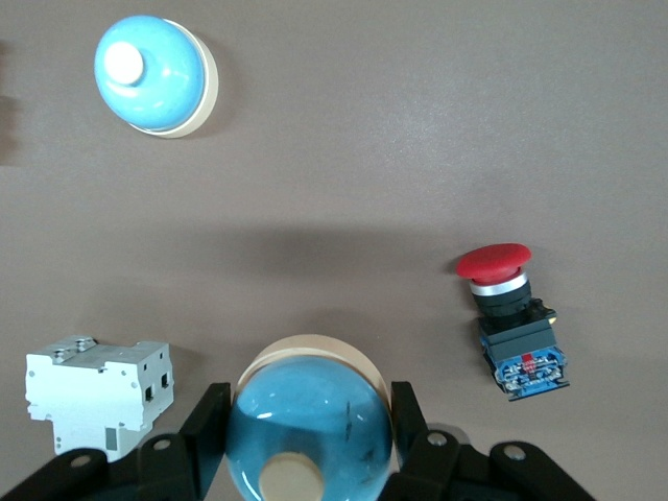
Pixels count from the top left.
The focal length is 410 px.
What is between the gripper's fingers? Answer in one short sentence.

A shiny blue dome with a cream-coloured rim and knob is between the gripper's fingers.

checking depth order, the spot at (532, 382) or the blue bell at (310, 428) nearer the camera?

The blue bell at (310, 428).

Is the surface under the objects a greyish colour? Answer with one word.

Yes

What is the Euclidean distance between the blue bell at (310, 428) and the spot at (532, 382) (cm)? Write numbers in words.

Fourteen centimetres.

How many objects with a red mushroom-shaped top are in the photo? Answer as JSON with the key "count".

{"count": 1}

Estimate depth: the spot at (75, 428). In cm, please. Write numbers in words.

Twenty-four centimetres.

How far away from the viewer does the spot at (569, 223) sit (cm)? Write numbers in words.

Twenty-two centimetres.

